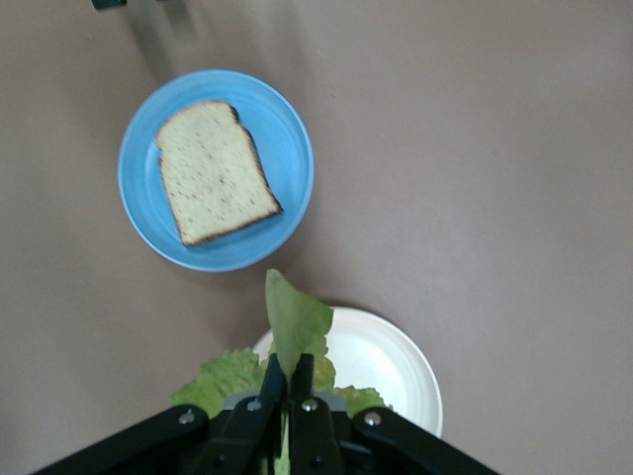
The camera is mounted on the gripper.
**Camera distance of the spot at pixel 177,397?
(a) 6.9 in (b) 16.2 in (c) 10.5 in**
a

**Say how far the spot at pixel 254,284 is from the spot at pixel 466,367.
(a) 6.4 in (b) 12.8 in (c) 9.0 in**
c

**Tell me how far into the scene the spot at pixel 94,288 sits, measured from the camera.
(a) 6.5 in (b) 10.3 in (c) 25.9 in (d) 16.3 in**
d

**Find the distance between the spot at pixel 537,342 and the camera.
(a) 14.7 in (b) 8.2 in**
a

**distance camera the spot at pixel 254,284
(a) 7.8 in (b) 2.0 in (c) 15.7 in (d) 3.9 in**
c

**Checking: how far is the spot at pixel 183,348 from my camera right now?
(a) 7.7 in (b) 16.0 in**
b

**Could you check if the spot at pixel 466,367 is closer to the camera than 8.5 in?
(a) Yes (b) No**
b

